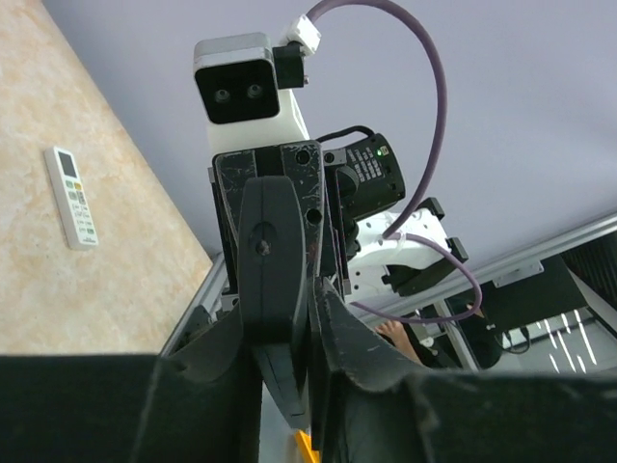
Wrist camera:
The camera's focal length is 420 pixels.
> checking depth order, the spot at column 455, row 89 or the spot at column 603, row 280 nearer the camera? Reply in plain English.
The spot at column 455, row 89 is closest.
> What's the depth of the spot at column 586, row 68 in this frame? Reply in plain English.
Its depth is about 29.9 inches.
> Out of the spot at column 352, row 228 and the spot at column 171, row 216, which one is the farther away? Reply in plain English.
The spot at column 171, row 216.
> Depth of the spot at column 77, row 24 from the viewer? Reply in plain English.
Looks like 30.7 inches.
